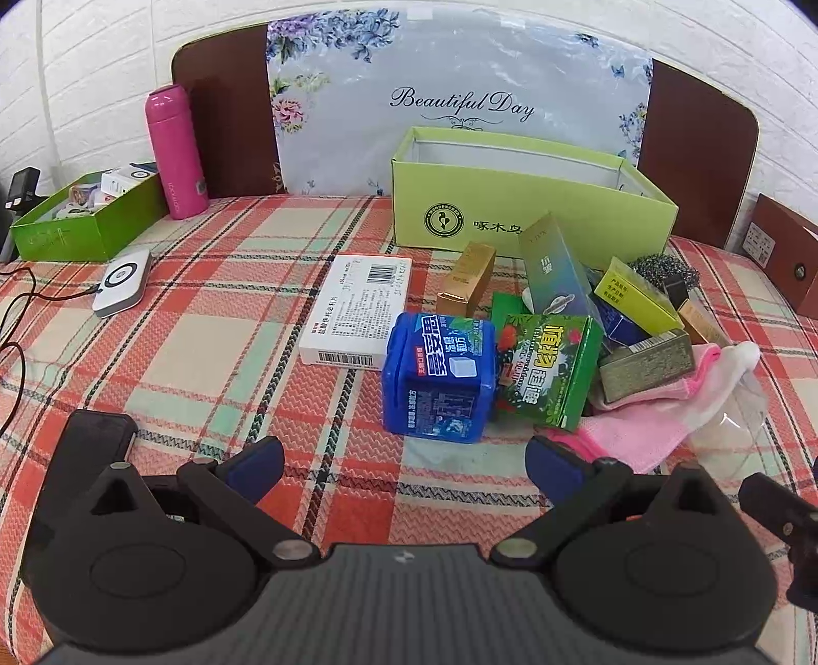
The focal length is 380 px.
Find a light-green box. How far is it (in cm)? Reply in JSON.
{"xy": [461, 187], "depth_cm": 30.9}
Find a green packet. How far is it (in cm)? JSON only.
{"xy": [549, 354], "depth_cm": 19.3}
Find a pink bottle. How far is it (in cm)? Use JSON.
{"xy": [174, 149], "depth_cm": 39.1}
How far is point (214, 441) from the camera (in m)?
0.21
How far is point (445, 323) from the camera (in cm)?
21.1
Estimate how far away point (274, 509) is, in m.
0.18
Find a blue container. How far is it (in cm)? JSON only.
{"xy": [438, 375], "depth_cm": 18.5}
